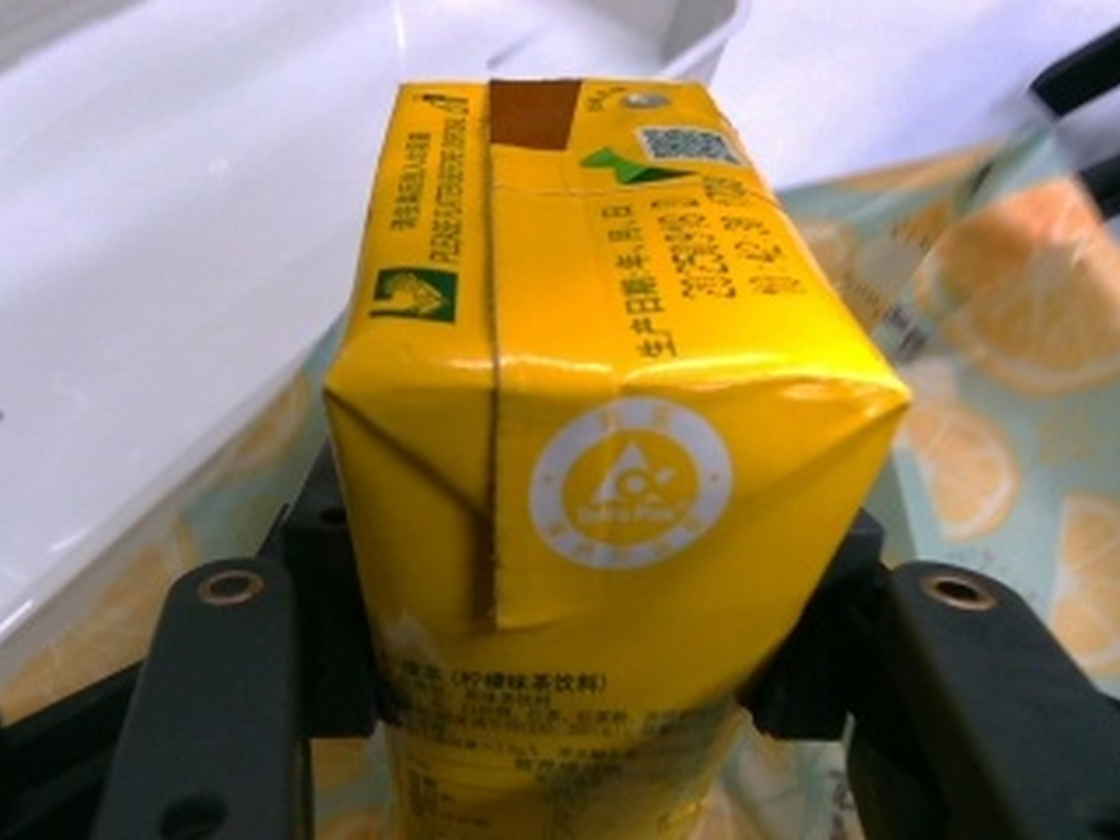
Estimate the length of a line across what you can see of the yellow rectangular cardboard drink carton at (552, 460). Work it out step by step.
Real span ~ 4.2 cm
Edge pixels: (341, 460), (880, 460)
Span in the image = 880 - 341 = 539 px
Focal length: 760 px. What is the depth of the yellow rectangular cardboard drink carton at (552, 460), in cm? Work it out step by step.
Depth = focal length * real span / span in the image = 760 * 4.2 / 539 = 5.9 cm
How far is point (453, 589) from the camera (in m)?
0.065
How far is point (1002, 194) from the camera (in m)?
0.152
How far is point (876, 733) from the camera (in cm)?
7.1
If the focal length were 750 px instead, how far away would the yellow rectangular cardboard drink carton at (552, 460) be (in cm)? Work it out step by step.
Depth = focal length * real span / span in the image = 750 * 4.2 / 539 = 5.8 cm
